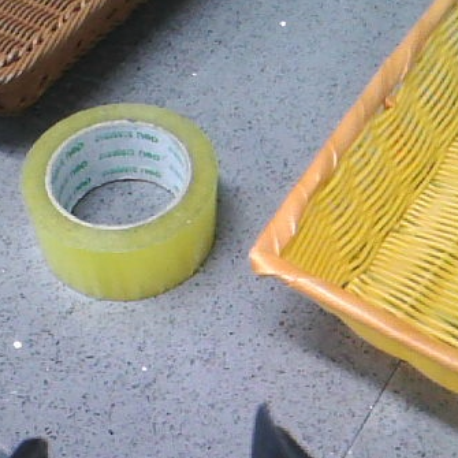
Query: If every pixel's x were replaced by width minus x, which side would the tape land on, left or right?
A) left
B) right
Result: B)
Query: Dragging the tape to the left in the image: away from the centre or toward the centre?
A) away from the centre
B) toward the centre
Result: A)
